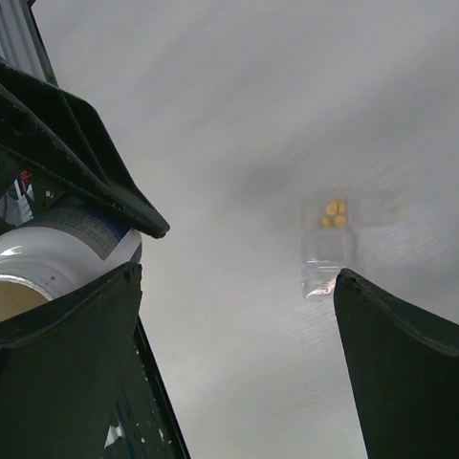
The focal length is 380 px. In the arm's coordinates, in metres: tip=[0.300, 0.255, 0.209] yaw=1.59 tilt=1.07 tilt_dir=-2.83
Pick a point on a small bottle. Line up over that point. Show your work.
Small bottle: at (42, 260)
Where the gripper would land: (344, 275)
Error right in the picture ≈ -0.043 m
Error up in the picture ≈ 0.004 m
Picture right, in the arm's axes = (cos(yaw), sin(yaw)) = (cos(1.59), sin(1.59)) = (-0.019, 1.000)
Picture up, in the arm's axes = (-sin(yaw), cos(yaw)) = (-1.000, -0.019)
Move = error right × picture right + error up × picture up = -0.043 × (-0.019, 1.000) + 0.004 × (-1.000, -0.019) = (-0.003, -0.043) m
Target = tip + move = (0.300, 0.255) + (-0.003, -0.043) = (0.297, 0.212) m
Distance to move = √((-0.003)² + (-0.043)²) = 0.043 m
Lined up before the move (within 0.02 m)? 0.043 ≥ 0.02, so no
